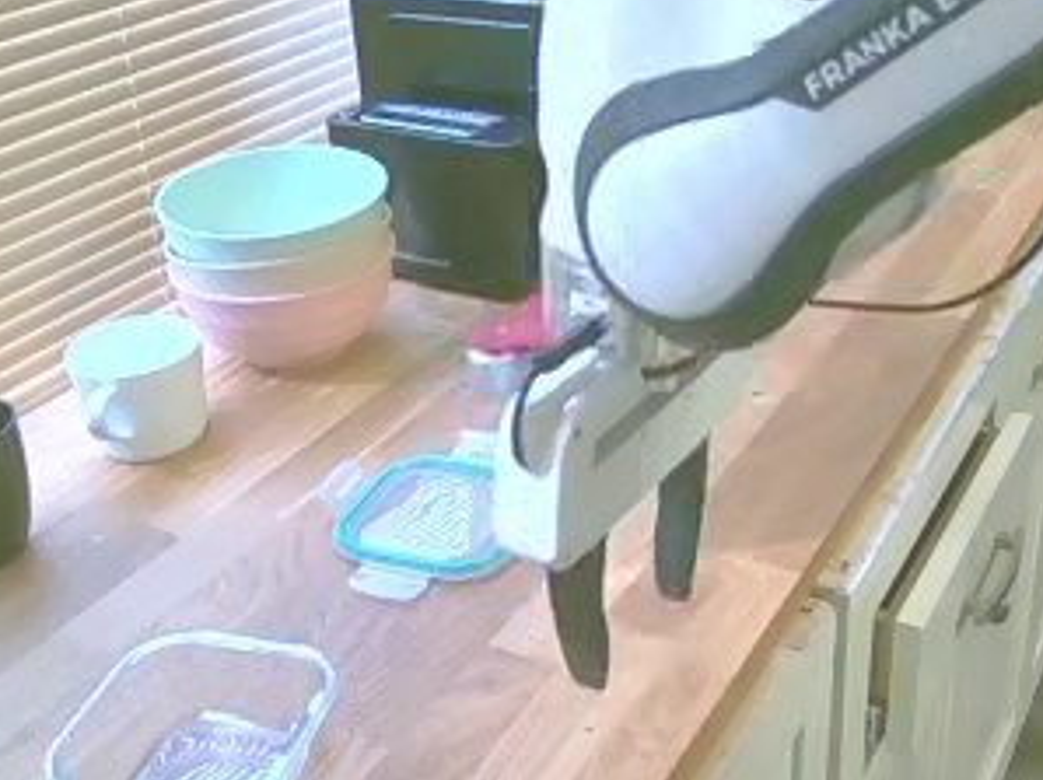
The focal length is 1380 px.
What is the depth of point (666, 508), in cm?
72.2
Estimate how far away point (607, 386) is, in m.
0.595
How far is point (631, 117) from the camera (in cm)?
46.6
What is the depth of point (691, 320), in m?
0.470
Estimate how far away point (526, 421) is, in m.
0.570
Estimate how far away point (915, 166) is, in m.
0.422
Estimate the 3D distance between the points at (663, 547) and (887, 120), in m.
0.362
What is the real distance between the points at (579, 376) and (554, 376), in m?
0.018
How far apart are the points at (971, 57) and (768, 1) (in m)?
0.152
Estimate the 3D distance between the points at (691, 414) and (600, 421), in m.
0.094
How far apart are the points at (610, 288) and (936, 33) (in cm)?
14.0
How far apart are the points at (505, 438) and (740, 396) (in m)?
0.185
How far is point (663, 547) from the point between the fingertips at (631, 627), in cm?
4.8
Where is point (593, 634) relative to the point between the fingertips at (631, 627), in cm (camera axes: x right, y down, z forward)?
-2.3, -0.9, -5.7
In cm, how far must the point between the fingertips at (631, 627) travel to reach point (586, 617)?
6.9
